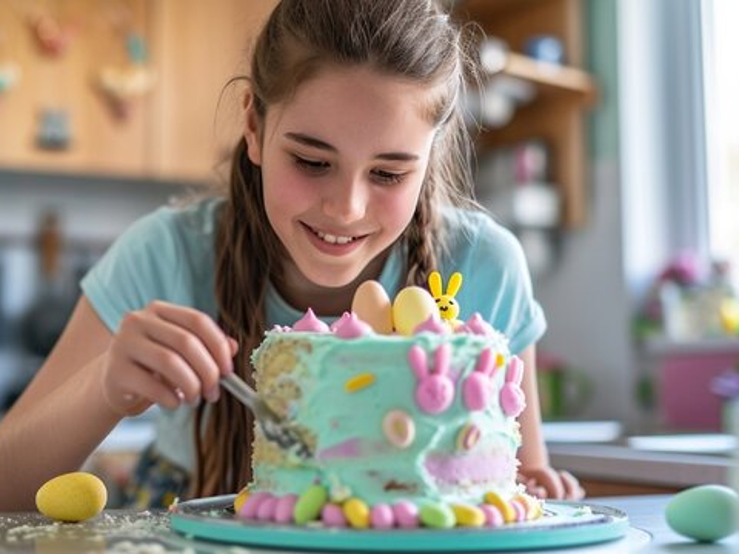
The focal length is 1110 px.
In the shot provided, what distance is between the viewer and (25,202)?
325 cm

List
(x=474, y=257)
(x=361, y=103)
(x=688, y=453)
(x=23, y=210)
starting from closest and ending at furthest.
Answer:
1. (x=361, y=103)
2. (x=474, y=257)
3. (x=688, y=453)
4. (x=23, y=210)

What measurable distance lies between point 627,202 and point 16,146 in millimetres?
1634

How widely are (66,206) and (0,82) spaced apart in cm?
49

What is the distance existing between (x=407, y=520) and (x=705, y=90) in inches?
95.1

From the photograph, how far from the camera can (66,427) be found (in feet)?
3.53

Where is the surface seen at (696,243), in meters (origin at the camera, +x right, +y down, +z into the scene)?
(0.85, -0.09, 2.91)

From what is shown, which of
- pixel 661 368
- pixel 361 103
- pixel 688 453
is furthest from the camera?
pixel 661 368

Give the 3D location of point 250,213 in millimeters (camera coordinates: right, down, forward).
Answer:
(-142, -76, 1320)

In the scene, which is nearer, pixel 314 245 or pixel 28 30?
pixel 314 245

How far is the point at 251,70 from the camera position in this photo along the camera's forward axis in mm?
1273

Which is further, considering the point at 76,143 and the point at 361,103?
the point at 76,143

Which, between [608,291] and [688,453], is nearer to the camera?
[688,453]

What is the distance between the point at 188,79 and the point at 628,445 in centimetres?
182

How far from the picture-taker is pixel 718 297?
2692mm

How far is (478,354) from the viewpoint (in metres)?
0.82

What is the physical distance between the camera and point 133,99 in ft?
10.3

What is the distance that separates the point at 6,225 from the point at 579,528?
2.75 m

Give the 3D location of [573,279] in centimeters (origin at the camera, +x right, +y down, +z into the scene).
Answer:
(55, 1, 304)

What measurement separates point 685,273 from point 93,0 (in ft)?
5.87

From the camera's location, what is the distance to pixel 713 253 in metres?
2.88

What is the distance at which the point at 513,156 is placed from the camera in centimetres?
305

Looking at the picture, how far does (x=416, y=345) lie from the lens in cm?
80
